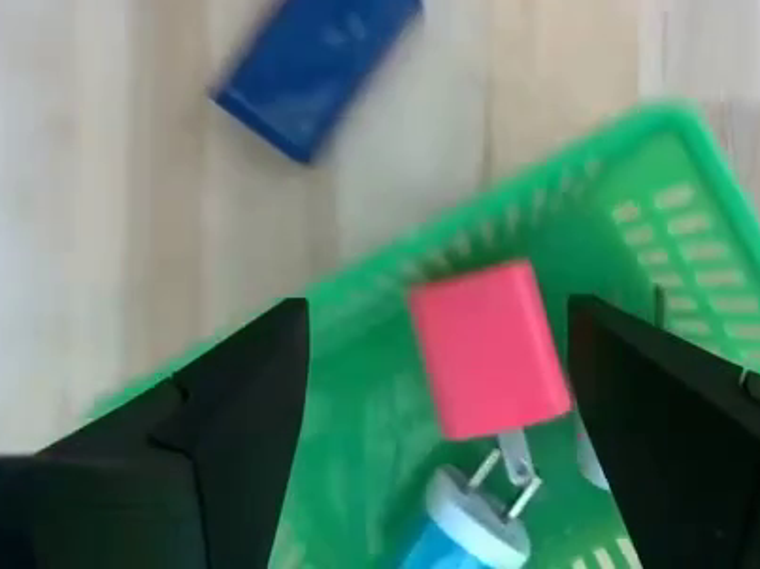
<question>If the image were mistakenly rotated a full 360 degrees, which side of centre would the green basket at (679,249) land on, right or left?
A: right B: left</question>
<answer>A</answer>
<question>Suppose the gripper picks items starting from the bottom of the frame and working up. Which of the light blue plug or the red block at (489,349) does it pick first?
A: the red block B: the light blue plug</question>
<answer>B</answer>
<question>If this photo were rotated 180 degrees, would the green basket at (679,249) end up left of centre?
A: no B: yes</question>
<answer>B</answer>
